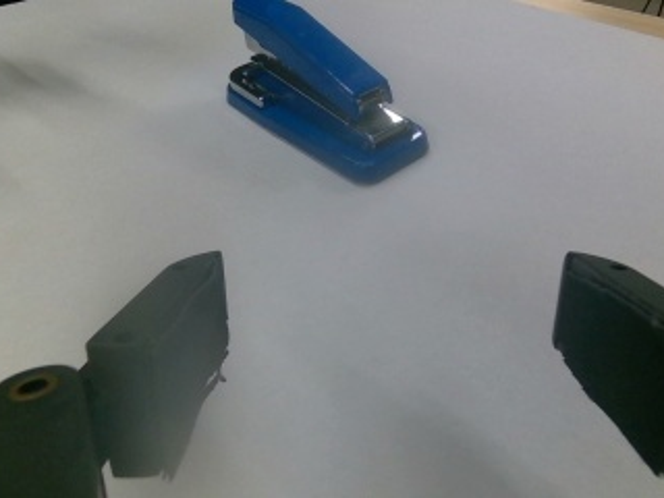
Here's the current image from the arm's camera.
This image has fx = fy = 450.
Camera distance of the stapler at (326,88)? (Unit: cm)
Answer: about 22.1 centimetres
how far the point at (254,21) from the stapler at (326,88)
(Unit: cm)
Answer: about 6.3 centimetres
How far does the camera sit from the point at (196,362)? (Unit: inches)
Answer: about 3.1 inches
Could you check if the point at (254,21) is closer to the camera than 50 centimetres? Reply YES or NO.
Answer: YES
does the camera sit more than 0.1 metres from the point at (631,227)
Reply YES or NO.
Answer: YES
